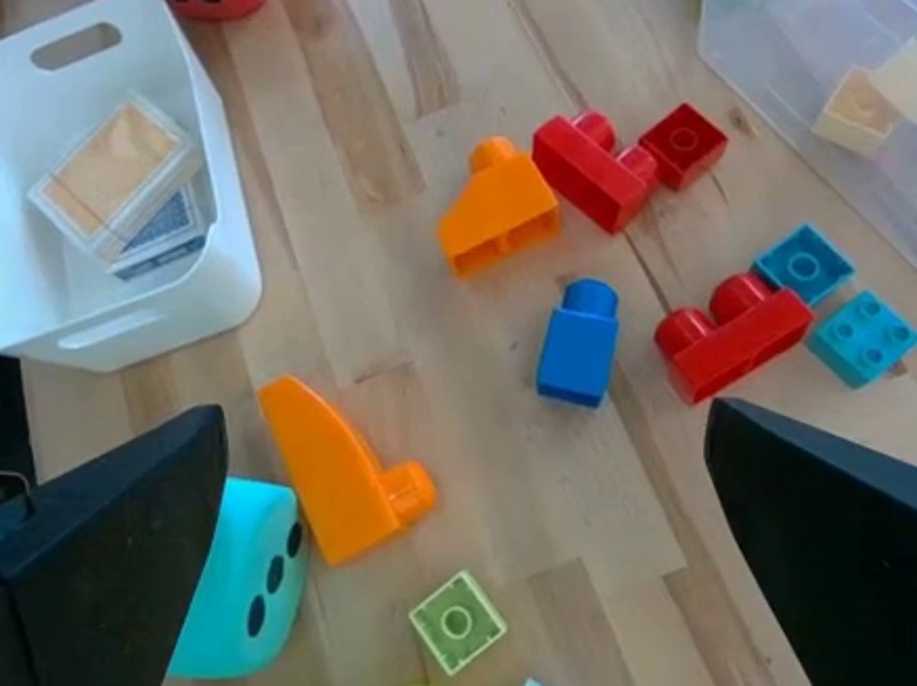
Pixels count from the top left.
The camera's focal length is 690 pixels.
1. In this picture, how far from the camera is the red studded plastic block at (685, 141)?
Roughly 35.7 cm
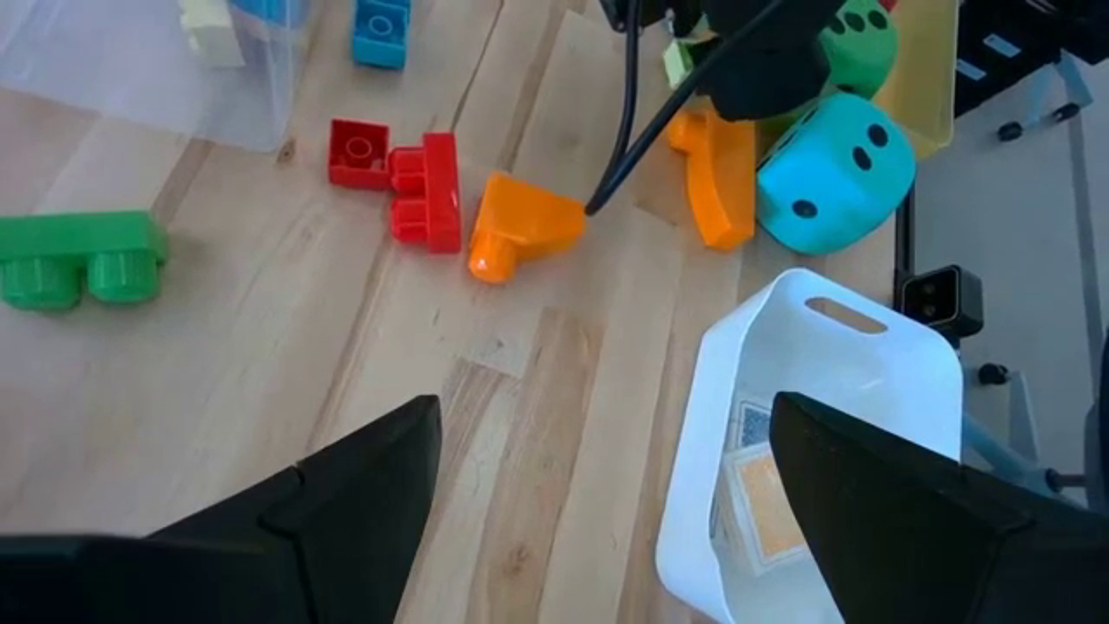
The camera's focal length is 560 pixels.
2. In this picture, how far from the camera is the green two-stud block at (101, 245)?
Roughly 25.7 cm
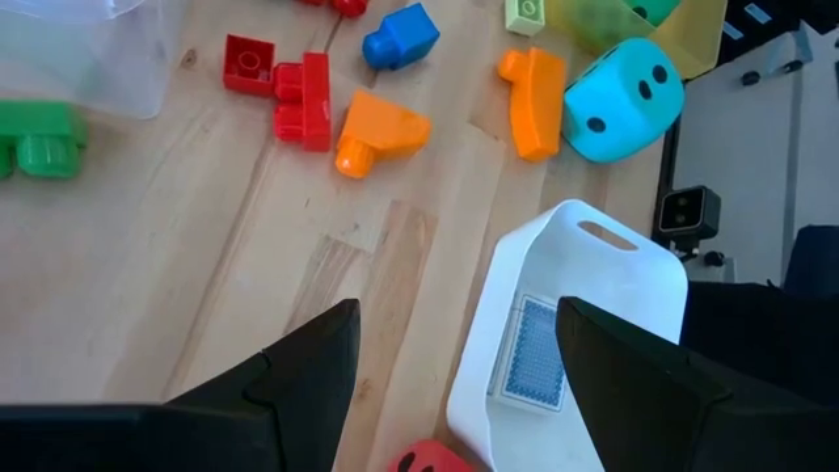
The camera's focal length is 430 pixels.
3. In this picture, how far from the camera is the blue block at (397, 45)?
Roughly 33.0 cm
